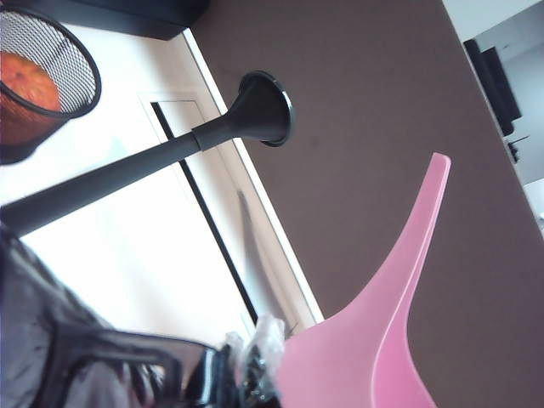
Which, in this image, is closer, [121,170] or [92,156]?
[121,170]

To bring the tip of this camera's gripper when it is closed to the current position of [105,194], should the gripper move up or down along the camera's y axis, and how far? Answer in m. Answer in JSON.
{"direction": "up", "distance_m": 0.043}

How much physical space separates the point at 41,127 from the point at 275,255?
0.394 m

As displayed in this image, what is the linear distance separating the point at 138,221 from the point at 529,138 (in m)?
3.931

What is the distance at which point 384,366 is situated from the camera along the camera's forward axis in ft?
1.328

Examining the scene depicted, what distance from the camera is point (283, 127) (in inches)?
10.52

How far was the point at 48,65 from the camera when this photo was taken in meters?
0.323

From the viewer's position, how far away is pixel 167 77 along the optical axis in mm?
563

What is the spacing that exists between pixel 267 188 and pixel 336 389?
1.098 ft

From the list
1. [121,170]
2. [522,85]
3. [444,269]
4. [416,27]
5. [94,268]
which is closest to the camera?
[121,170]

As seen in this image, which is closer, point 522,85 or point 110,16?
point 110,16

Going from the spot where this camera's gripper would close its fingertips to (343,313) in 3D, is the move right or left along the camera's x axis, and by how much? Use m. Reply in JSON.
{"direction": "right", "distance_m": 0.076}

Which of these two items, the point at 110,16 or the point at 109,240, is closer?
the point at 109,240

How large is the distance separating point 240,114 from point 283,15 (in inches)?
12.98

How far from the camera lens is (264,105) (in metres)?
0.265

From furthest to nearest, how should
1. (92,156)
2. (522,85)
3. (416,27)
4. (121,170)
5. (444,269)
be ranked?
1. (522,85)
2. (444,269)
3. (416,27)
4. (92,156)
5. (121,170)

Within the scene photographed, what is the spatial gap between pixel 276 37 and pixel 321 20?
69 mm

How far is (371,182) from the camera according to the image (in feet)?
1.754

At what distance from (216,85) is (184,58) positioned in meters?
0.065

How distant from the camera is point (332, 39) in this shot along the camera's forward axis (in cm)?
51.1

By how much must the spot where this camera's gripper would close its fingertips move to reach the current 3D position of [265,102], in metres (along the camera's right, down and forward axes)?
(0.001, -0.106, 0.169)

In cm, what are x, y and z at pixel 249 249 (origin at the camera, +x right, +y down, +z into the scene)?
(-4.1, 6.9, 57.2)

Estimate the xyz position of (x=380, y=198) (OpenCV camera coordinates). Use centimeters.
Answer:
(14.3, -0.6, 53.3)

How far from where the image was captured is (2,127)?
0.948ft

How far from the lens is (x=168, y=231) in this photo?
459mm

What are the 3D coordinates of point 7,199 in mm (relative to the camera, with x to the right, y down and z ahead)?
(-228, -3, 328)

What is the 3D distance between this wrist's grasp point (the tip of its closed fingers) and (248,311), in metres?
0.439
